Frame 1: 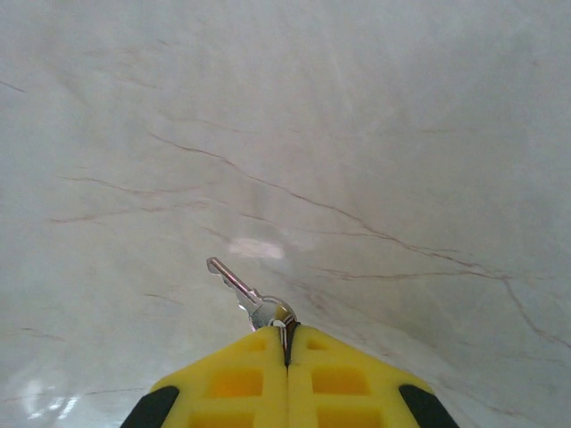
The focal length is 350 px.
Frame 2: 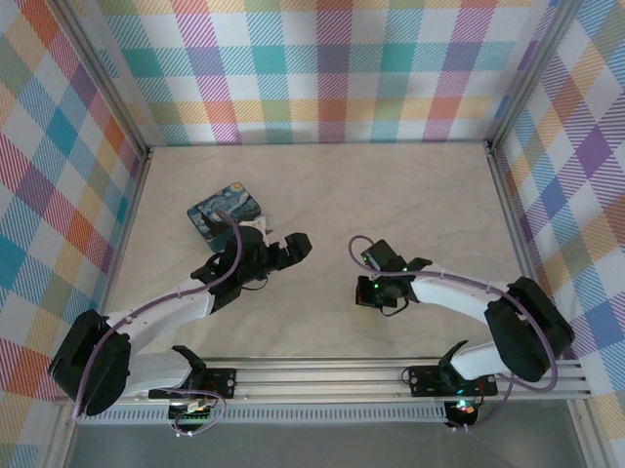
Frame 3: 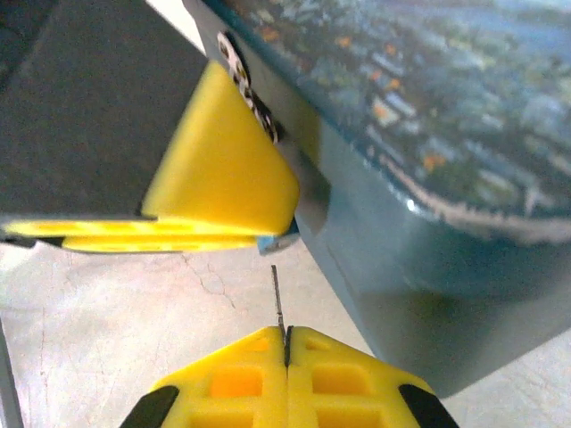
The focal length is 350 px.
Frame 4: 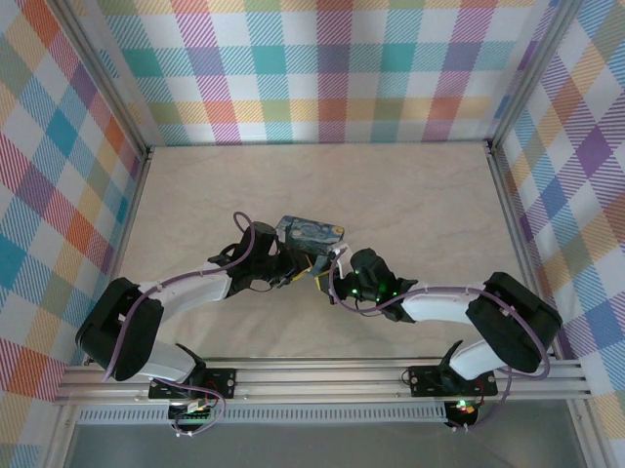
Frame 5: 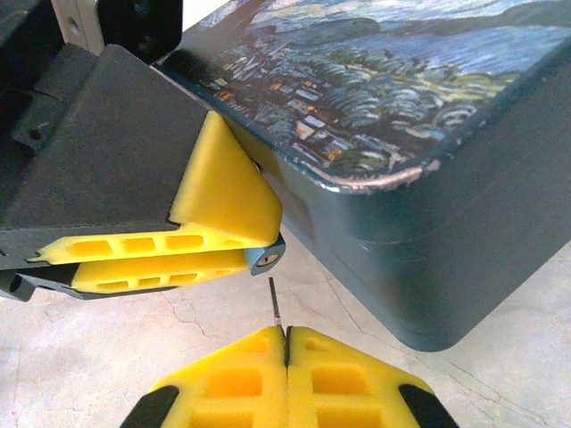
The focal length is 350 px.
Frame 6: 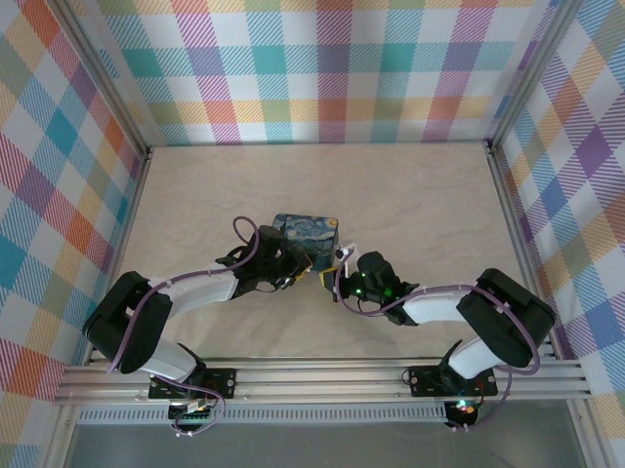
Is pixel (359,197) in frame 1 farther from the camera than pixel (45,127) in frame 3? yes
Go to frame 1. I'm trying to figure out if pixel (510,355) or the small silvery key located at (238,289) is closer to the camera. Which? pixel (510,355)
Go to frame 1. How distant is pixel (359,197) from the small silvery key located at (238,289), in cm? ~4.9cm
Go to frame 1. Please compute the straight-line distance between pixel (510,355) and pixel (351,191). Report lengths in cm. ~5.7cm
